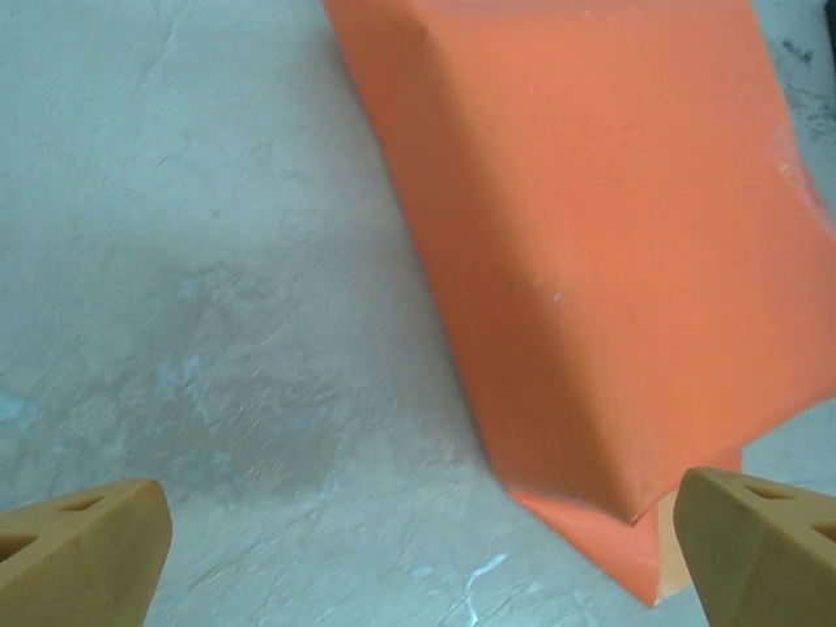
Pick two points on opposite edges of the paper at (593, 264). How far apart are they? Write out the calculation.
Actual size: about 15.2 cm
Opposite edges: (443, 319), (813, 185)
Size in pixels = sqrt((813 - 443)^2 + (319 - 185)^2) = 394 px
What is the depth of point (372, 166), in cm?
21.8
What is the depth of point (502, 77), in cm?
16.1
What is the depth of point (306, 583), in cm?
16.7
